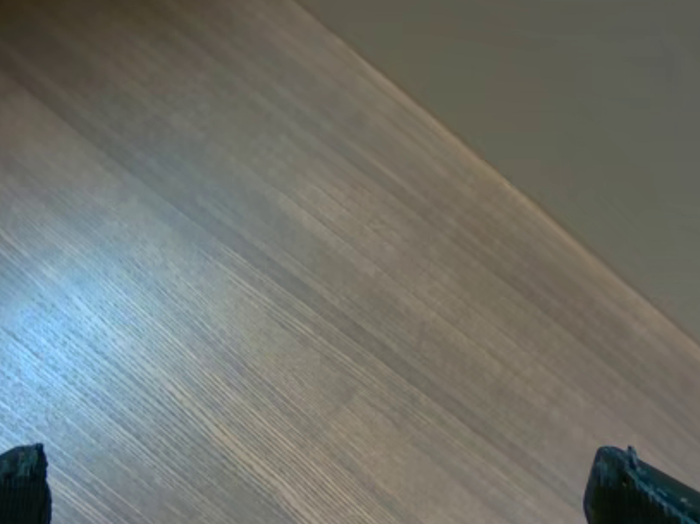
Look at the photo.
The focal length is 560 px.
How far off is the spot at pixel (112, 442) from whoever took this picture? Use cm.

Around 35.5 cm.

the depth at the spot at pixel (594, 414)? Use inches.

Around 19.4 in.

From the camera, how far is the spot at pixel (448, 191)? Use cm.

Around 54.7 cm.

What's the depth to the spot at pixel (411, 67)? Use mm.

Around 559 mm.

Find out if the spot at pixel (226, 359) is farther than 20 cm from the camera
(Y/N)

Y.

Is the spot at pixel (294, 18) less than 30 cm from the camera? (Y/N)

N.

